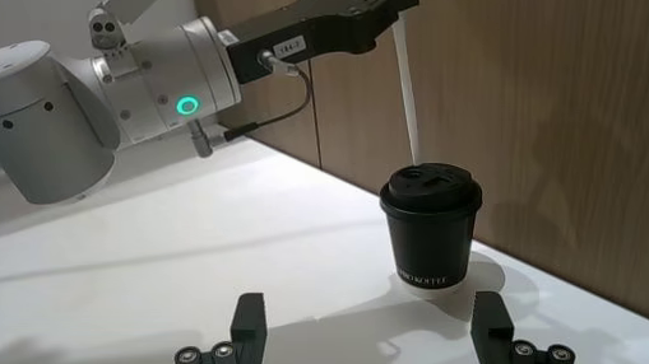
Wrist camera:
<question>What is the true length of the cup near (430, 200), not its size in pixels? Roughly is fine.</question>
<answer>11cm</answer>
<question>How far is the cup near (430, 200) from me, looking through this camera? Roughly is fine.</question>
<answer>42cm</answer>
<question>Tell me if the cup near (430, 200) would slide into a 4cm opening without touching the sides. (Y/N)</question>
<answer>N</answer>
